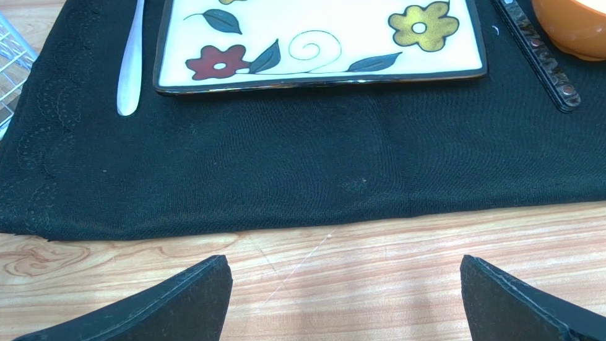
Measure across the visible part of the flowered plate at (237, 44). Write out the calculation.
Real size: about 21.2 cm
Opposite edges: (158, 46), (483, 46)
Size in the image = 483 - 158 = 325 px
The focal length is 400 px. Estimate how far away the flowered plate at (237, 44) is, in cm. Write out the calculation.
Depth = focal length * real size / size in the image = 400 * 21.2 / 325 = 26.1 cm
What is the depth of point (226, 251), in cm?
22.5
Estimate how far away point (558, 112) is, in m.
0.252
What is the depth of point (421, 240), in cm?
22.6
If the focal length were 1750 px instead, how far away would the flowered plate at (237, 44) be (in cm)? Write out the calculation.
Depth = focal length * real size / size in the image = 1750 * 21.2 / 325 = 114.2 cm
